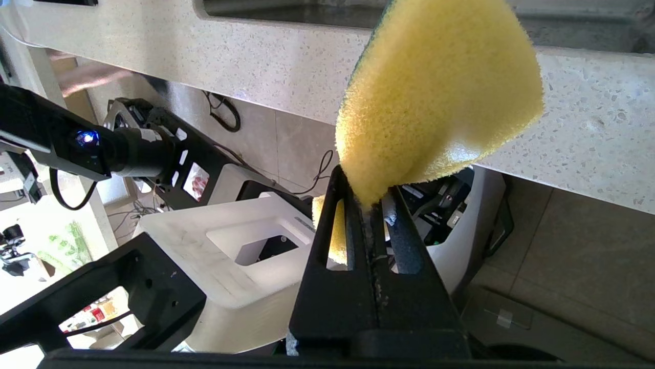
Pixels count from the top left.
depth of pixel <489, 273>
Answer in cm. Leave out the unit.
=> 129.3
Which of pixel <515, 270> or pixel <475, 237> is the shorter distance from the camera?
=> pixel <475, 237>
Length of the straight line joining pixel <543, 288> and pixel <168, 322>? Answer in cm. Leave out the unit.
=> 133.2
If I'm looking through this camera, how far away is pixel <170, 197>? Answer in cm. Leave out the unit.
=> 62.9
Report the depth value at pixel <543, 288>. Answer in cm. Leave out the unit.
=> 119.1
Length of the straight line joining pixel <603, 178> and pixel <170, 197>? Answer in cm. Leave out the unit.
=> 63.7
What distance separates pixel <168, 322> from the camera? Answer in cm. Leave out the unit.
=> 24.9
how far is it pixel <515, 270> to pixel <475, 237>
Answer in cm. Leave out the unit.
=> 36.1
